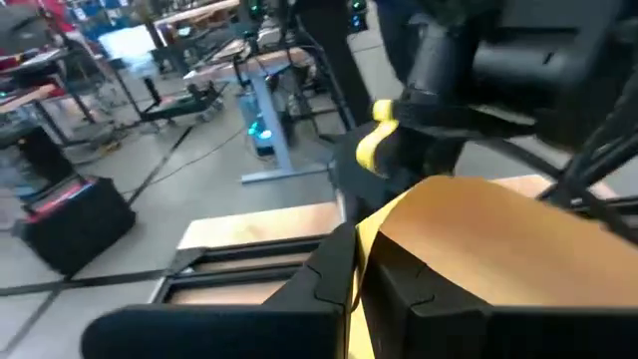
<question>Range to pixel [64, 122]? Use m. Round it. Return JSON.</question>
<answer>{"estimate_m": 3.45}</answer>
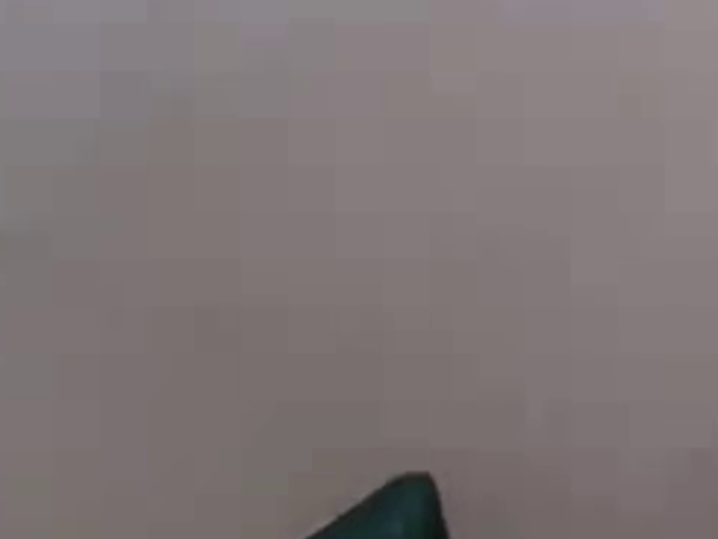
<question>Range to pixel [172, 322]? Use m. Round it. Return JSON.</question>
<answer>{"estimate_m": 0.11}</answer>
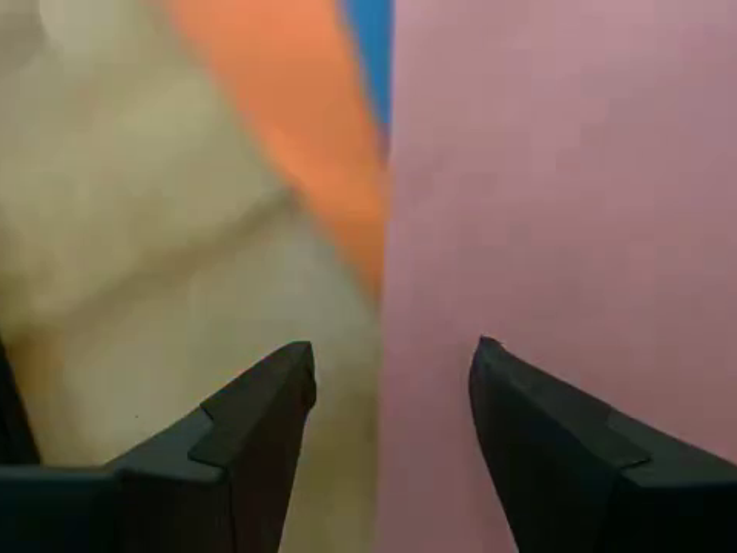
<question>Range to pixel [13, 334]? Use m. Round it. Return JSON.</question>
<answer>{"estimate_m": 0.13}</answer>
